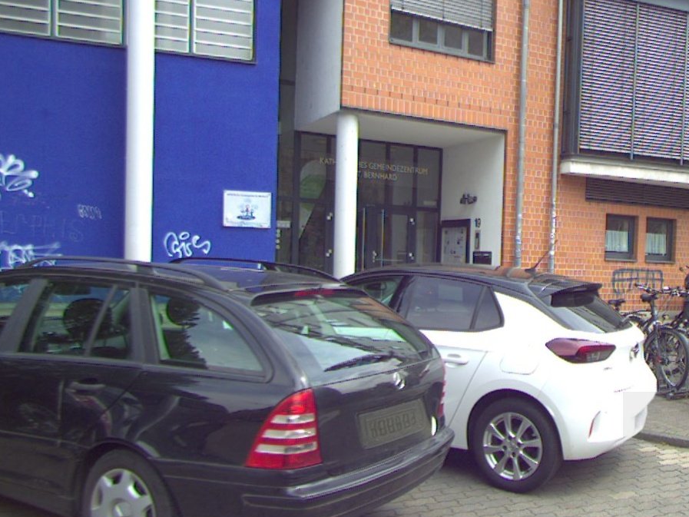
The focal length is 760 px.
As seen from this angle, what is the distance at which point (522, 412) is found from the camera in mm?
4837

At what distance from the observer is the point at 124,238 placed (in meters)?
13.1

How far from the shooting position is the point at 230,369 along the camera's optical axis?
3505 mm

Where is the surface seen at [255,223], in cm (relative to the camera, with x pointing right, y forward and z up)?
(-153, 1405, 60)

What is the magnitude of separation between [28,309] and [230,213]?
940cm

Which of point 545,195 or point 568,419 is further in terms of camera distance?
point 545,195

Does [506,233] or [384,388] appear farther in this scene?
[506,233]

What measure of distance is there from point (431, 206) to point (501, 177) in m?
3.63

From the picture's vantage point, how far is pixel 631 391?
5059 millimetres

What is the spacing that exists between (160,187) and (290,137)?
384 centimetres

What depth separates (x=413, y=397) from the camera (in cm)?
411

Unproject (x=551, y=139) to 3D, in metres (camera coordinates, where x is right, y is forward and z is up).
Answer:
(4.46, 15.89, 2.47)

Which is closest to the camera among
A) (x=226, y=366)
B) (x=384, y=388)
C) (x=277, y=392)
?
(x=277, y=392)

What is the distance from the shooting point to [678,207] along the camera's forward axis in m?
17.4

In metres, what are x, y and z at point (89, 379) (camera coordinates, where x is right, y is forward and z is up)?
(-1.18, 3.81, -0.56)

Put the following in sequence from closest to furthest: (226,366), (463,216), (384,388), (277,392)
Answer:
1. (277,392)
2. (226,366)
3. (384,388)
4. (463,216)

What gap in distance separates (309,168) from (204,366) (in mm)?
13762

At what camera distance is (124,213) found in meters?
13.1

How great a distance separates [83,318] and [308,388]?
129cm

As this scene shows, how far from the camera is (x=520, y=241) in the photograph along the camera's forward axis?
1571cm

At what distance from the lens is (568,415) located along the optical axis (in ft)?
15.4

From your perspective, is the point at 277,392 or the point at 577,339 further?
the point at 577,339

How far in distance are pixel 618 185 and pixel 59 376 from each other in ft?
49.3
